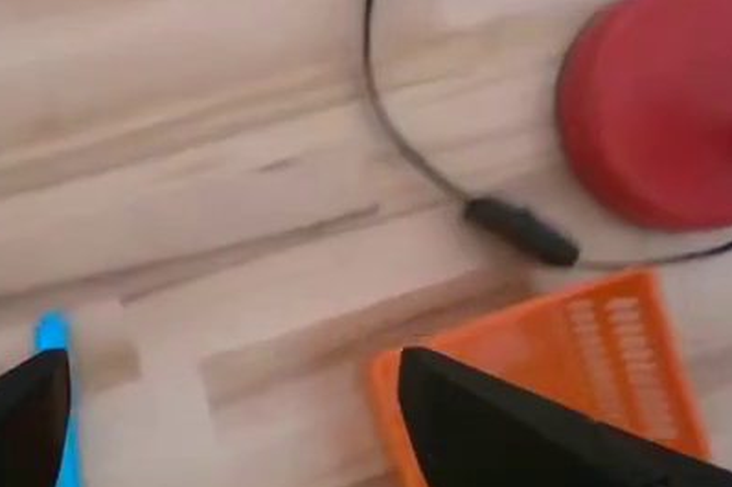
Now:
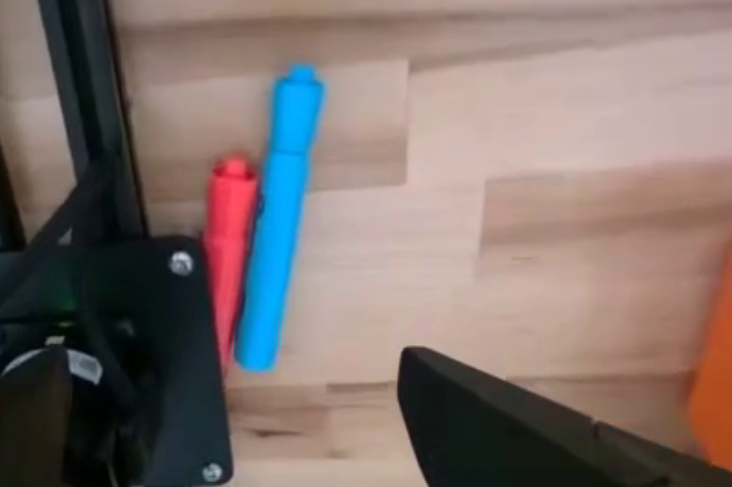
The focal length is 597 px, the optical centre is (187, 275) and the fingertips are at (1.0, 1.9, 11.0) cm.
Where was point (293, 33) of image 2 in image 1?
[39, 296]
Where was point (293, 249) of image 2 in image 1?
[75, 446]
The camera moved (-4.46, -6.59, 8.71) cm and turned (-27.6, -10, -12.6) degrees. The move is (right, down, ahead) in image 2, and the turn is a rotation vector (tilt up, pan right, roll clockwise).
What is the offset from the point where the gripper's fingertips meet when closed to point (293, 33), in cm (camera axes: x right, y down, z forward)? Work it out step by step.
Match in image 1: (39, 296)
Lens distortion: small
With the camera's turn undone = (39, 296) rotated by (27.6, 10, 12.6) degrees = (169, -31)
Parallax in x = 169 - 293 = -124 px
Pixels from centre = 169 - 187 = -18 px
Depth = (focal length * move right - pixels from centre * move ahead) / parallax = (597 * (-4.46) - (-18) * 8.71) / (-124) = (-2662.62 - (-156.78)) / (-124) = -2505.84 / (-124) = 20.2 cm
Right of the camera = (x - centre x) * depth / focal length = (293 - 187) * 20.2 / 597 = 3.6 cm
Down from the camera = (y - centre y) * depth / focal length = (33 - 275) * 20.2 / 597 = -8.2 cm
From the fingertips = (right, down, depth) - fingertips = (3.6, -8.2, 20.2) - (1.0, 1.9, 11.0) = (2.6, -10.1, 9.2) cm
Would closing now pinch that exact spot? no
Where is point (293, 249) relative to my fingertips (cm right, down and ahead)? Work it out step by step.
Match in image 1: (75, 446)
Lens distortion: small
With the camera's turn undone = (75, 446) rotated by (27.6, 10, 12.6) degrees = (181, 137)
Parallax in x = 181 - 293 = -112 px
Pixels from centre = 181 - 187 = -6 px
Depth = (focal length * move right - pixels from centre * move ahead) / parallax = (597 * (-4.46) - (-6) * 8.71) / (-112) = (-2662.62 - (-52.26)) / (-112) = -2610.36 / (-112) = 23.3 cm
Right of the camera = (x - centre x) * depth / focal length = (293 - 187) * 23.3 / 597 = 4.1 cm
Down from the camera = (y - centre y) * depth / focal length = (249 - 275) * 23.3 / 597 = -1.0 cm
From the fingertips = (right, down, depth) - fingertips = (4.1, -1.0, 23.3) - (1.0, 1.9, 11.0) = (3.1, -2.9, 12.3) cm
Would closing now pinch that exact spot? no
